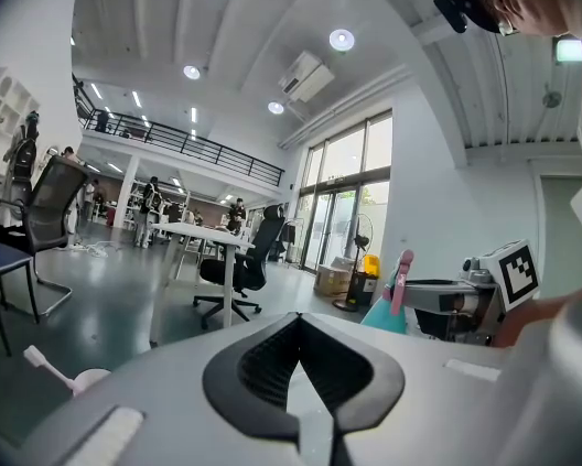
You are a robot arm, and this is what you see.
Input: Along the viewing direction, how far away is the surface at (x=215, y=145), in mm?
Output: 5163 mm
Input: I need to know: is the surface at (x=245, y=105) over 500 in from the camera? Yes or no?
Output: no
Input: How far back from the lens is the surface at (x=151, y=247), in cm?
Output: 299.4 cm
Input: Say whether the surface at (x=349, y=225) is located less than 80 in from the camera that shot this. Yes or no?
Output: no
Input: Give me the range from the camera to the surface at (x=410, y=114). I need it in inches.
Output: 95.6 in
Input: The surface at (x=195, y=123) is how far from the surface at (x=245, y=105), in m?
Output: 2.387 m
